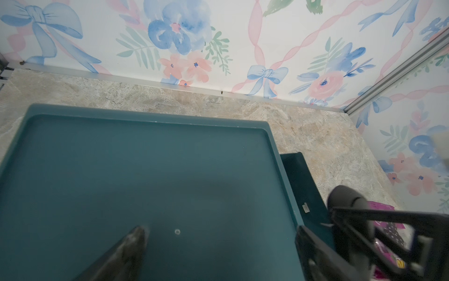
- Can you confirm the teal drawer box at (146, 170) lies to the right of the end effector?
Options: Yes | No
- No
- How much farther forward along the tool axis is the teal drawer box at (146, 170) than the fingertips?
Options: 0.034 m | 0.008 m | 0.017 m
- 0.034 m
